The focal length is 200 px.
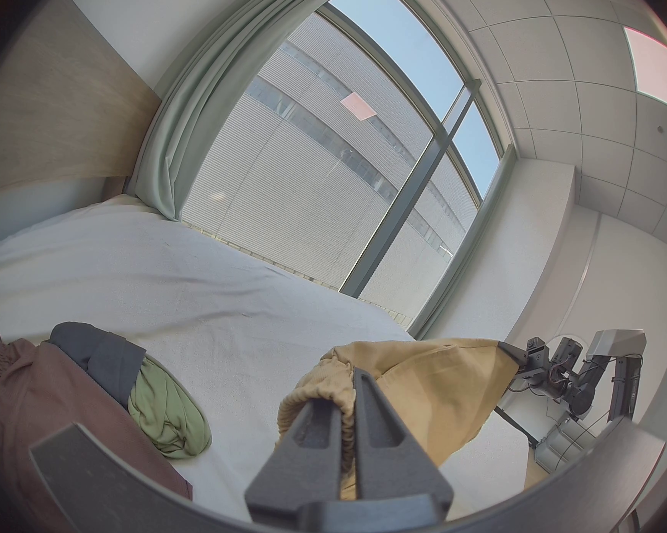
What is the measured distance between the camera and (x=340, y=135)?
46.58 inches

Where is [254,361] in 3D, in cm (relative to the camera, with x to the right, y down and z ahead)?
(-17.8, 21.2, 40.3)

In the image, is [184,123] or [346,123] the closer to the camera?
[184,123]

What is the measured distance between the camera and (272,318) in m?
0.619

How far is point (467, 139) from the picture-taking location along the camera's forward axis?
1.627 m

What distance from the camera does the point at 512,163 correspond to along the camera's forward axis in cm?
180.2

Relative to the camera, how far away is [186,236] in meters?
0.761

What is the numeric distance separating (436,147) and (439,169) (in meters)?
0.213

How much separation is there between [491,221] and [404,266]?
1.287 meters

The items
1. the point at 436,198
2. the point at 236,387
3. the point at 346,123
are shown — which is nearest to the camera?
the point at 236,387

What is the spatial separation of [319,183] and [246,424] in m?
1.283

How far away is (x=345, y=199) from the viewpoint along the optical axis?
1377mm

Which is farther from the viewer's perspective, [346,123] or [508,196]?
[508,196]

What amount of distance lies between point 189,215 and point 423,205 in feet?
5.713

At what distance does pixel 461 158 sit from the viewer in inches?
62.83

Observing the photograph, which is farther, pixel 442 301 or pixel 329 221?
pixel 442 301

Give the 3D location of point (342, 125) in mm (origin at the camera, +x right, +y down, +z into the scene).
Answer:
(54, -943, 1163)

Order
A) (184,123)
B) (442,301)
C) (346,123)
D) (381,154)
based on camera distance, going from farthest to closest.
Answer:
(442,301) → (381,154) → (346,123) → (184,123)

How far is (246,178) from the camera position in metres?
1.041

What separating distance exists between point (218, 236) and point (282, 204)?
434 mm

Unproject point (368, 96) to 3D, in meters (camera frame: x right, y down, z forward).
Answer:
(0.235, -1.212, 1.138)

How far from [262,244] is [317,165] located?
0.621 metres

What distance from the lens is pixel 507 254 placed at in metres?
1.644
